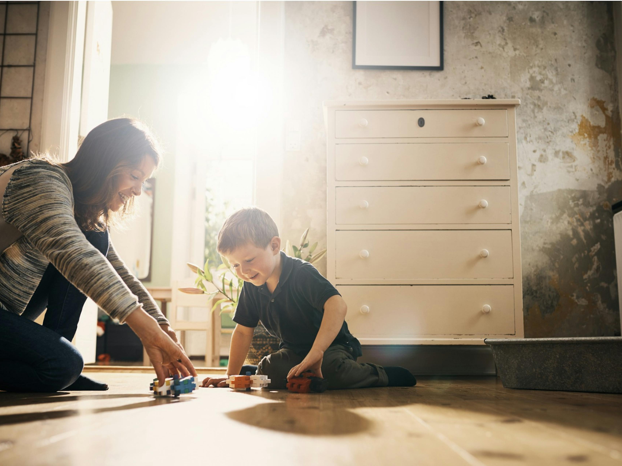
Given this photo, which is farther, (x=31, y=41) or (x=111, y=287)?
(x=31, y=41)

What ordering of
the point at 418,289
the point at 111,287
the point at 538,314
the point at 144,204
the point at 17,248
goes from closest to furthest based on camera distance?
the point at 111,287, the point at 17,248, the point at 418,289, the point at 538,314, the point at 144,204

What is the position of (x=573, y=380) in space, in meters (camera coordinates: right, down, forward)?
(0.70, 0.39, 1.34)

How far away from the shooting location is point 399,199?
211 cm

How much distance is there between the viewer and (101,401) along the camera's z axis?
3.35 ft

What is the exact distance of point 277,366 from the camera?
154 centimetres

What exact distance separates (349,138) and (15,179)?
1342 millimetres

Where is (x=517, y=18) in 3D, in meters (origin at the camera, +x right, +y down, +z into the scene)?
(1.13, -1.18, 2.76)

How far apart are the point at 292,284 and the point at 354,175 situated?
2.37 feet

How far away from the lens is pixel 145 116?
5.56m

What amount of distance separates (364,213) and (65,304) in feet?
3.88

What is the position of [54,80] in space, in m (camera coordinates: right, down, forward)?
(-1.37, -0.81, 2.66)

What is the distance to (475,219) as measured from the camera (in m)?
2.08

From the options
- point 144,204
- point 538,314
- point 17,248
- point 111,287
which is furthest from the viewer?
point 144,204

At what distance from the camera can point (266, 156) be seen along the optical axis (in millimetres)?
2638

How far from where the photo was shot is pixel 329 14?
108 inches

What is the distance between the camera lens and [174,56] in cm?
551

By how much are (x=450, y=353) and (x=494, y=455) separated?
67.3 inches

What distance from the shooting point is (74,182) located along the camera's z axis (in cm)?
130

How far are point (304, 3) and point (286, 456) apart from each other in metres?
2.69

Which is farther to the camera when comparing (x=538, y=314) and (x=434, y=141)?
(x=538, y=314)

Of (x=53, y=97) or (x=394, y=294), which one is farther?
(x=53, y=97)

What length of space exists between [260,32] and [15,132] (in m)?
1.44
